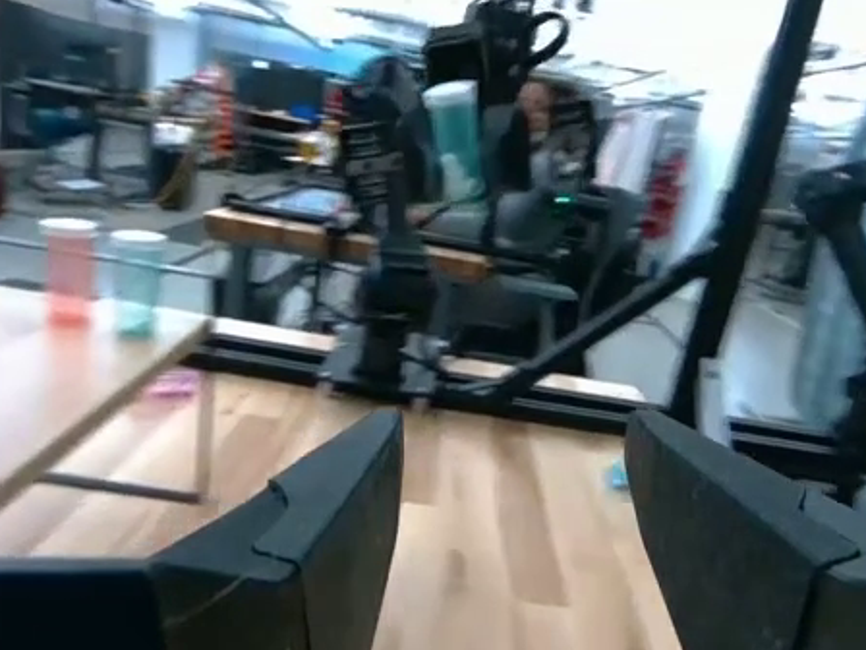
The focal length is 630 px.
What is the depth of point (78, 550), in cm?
41.2
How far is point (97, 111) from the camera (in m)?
4.650
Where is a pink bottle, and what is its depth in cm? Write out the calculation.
Location: (68, 231)
Endpoints: (68, 219), (68, 324)
Span in pixels = 324 - 219 = 105 px
Real span ≈ 6.6 cm
Distance = focal length × real span / span in pixels = 630 × 6.6 / 105 = 39.6 cm
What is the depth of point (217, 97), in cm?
476.7
